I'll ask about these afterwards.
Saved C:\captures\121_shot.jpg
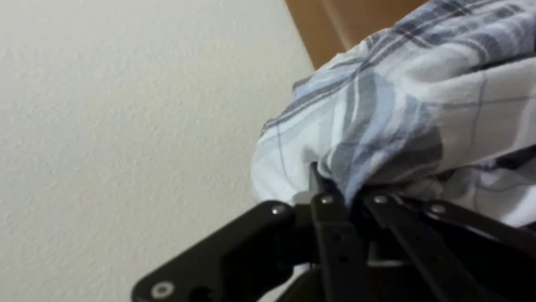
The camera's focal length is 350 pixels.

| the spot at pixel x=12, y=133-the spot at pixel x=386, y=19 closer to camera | spot at pixel x=12, y=133 |
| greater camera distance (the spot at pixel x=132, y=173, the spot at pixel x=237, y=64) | spot at pixel x=237, y=64 |
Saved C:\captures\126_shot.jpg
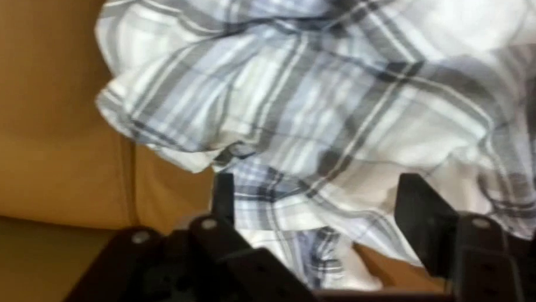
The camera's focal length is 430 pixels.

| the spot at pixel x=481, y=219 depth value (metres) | 0.129 |
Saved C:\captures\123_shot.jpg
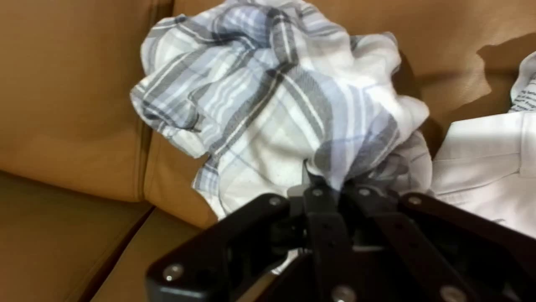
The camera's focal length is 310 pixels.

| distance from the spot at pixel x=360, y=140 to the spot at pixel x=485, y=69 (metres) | 0.240 |
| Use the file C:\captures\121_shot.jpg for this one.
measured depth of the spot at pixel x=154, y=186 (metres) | 0.568 |
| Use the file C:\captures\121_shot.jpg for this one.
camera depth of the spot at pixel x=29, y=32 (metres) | 0.608 |
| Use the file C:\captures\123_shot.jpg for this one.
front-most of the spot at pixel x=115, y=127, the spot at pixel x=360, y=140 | spot at pixel x=360, y=140 |
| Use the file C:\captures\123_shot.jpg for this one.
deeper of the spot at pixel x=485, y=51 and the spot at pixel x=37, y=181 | spot at pixel x=37, y=181 |
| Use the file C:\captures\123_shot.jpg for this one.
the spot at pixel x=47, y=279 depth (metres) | 0.387 |
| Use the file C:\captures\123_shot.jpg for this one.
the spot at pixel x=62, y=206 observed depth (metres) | 0.462 |
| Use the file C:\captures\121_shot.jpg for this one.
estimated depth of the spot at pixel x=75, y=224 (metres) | 0.516 |
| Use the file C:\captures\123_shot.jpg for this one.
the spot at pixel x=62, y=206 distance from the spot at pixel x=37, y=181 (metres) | 0.060 |
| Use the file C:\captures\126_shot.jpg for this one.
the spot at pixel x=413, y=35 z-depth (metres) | 0.229 |
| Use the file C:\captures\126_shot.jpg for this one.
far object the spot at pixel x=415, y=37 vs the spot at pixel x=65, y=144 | spot at pixel x=65, y=144 |
